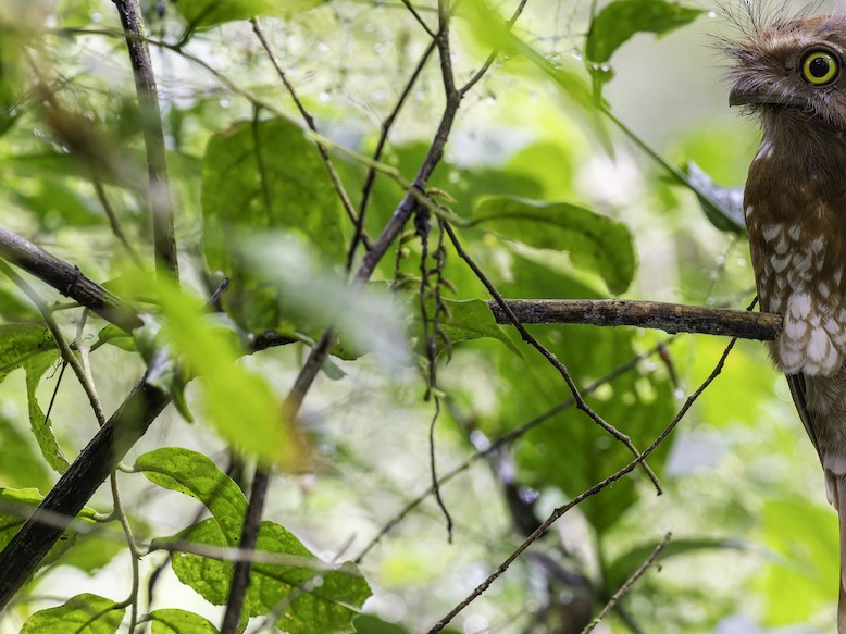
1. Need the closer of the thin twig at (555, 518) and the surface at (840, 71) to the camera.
The thin twig at (555, 518) sits closer.
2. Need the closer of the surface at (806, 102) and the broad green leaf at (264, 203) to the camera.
The broad green leaf at (264, 203) sits closer.
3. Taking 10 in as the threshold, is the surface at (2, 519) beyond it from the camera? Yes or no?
Yes
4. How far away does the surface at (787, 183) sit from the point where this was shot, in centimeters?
It's roughly 74.5 cm from the lens.
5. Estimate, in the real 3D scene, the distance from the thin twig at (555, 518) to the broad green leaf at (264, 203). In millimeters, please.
Around 174 mm, point to point.
